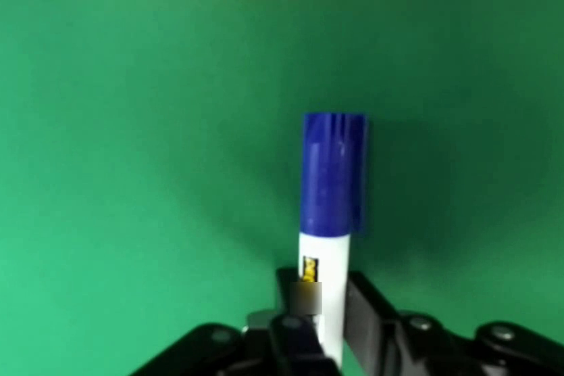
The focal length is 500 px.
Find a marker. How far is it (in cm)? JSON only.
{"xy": [334, 130], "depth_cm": 14.7}
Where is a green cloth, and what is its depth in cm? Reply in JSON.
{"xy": [52, 141], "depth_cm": 17.7}
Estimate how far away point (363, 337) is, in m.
0.143
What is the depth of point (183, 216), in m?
0.180
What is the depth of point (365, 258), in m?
0.178
